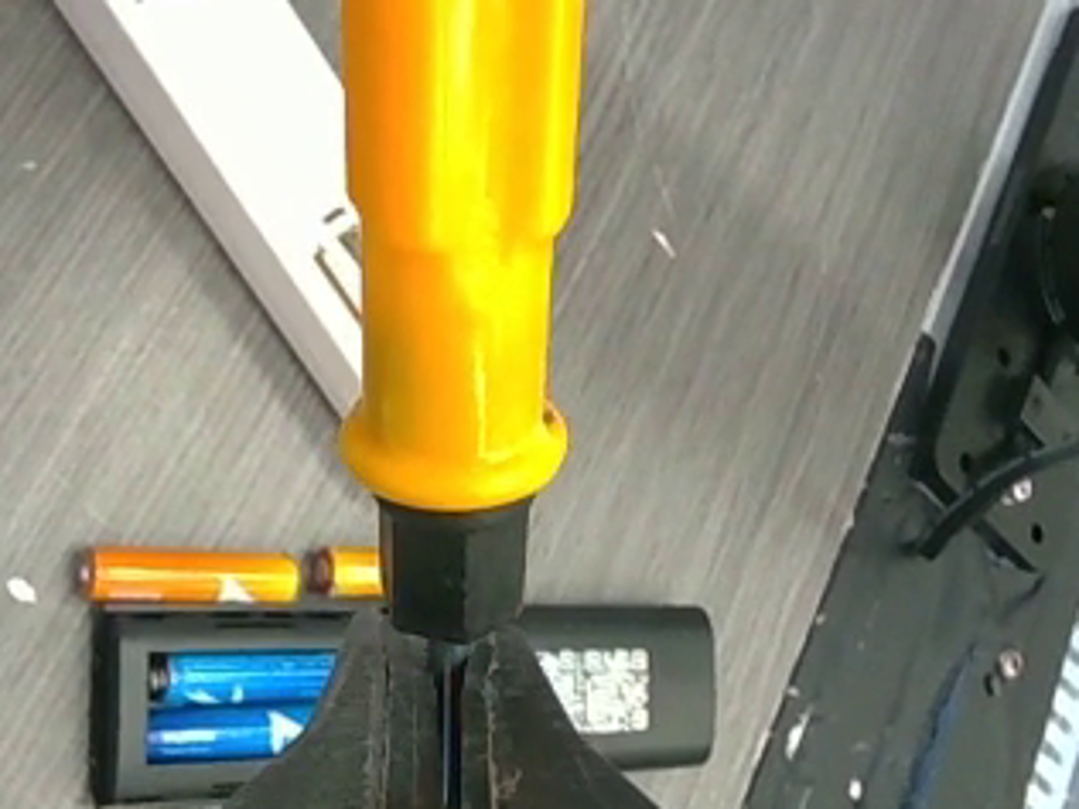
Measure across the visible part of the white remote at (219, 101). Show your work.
Real size ≈ 3.8 cm
Edges: (156, 144), (312, 39)
Size in the image = √((312 - 156)² + (144 - 39)²) = 188 px
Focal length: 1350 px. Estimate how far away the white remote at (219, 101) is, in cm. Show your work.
Distance = focal length × real size / size in the image = 1350 × 3.8 / 188 = 27.3 cm
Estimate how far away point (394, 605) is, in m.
0.120
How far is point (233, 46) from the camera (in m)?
0.262
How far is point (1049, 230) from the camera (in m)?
0.417
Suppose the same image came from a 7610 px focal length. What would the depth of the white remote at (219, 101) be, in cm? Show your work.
Distance = focal length × real size / size in the image = 7610 × 3.8 / 188 = 153.8 cm
